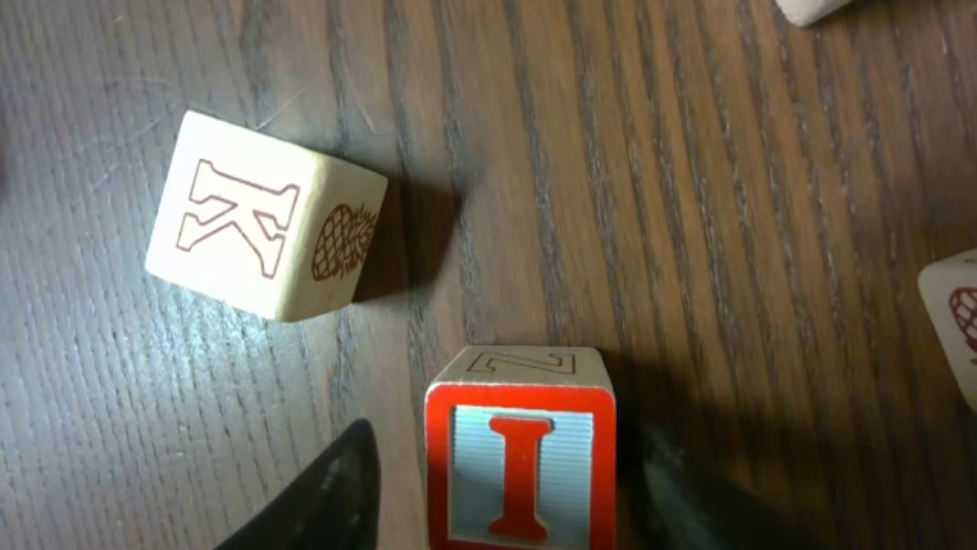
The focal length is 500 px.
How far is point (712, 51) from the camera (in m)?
0.097
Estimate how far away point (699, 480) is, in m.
0.067
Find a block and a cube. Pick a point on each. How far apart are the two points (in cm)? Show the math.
Block: at (269, 207), depth ≈ 8.1 cm
Cube: at (948, 277), depth ≈ 8.7 cm
Offset in the image plane ≈ 11.8 cm
Depth offset = 8.7 − 8.1 = 0.6 cm
Total distance = √(offset in the image plane² + depth offset²) = √(11.8² + 0.6²) = 11.8 cm
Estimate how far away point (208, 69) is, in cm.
11.6
